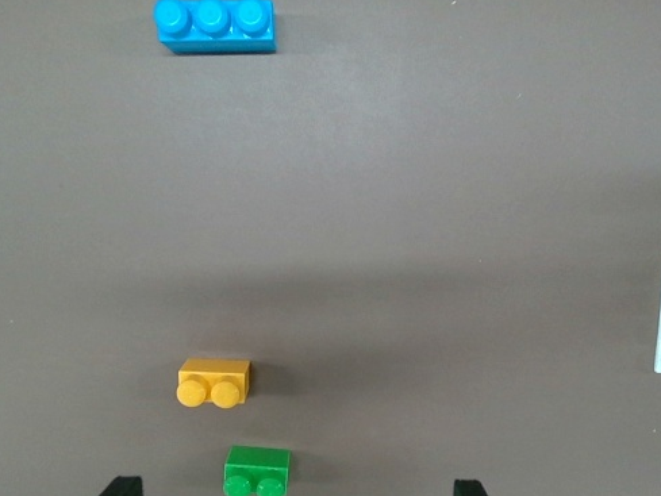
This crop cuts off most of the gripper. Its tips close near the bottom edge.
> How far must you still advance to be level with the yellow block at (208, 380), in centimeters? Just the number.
32.6
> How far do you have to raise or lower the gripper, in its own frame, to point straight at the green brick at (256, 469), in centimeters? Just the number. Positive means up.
-14.2
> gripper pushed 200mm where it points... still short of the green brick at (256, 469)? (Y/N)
Y
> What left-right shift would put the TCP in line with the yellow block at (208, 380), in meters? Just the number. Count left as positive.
0.108
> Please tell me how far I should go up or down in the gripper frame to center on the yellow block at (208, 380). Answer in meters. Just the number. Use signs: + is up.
-0.049
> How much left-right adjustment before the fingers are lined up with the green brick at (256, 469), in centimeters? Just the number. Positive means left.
6.7
